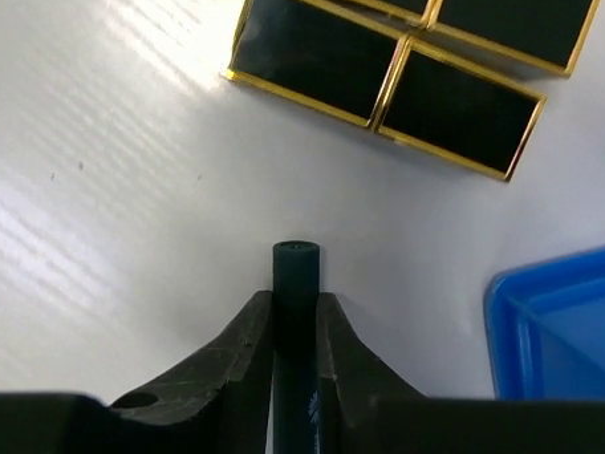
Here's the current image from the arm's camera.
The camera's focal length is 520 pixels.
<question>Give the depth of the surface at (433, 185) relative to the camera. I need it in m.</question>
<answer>0.146 m</answer>
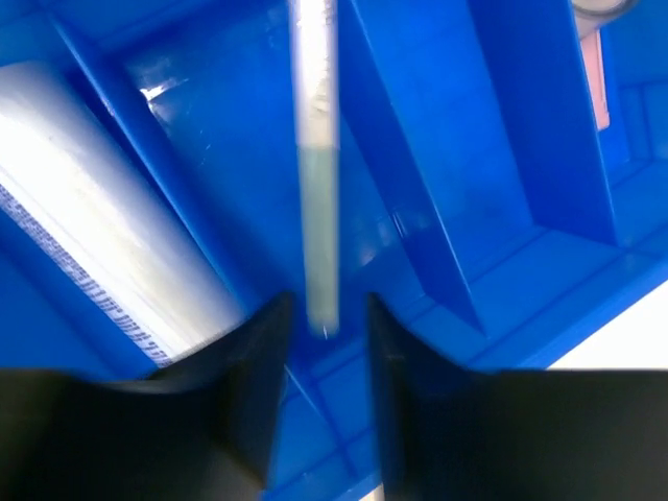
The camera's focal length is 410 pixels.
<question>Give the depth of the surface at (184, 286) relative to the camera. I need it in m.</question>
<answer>0.155 m</answer>
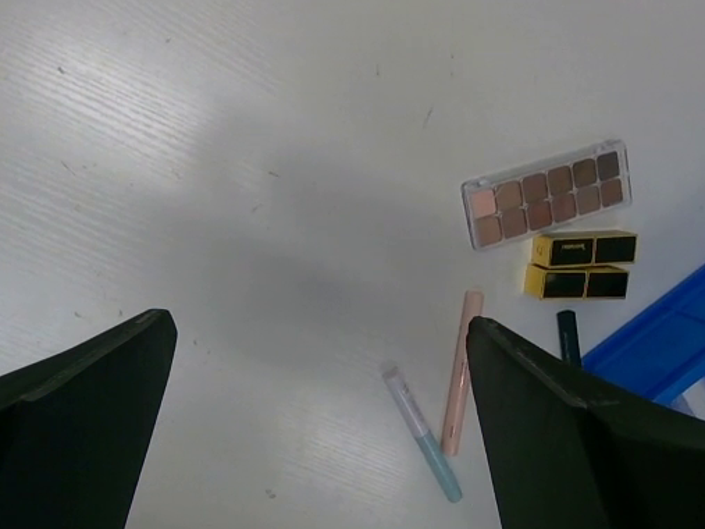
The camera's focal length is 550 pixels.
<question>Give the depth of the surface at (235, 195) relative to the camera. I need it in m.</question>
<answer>0.353 m</answer>
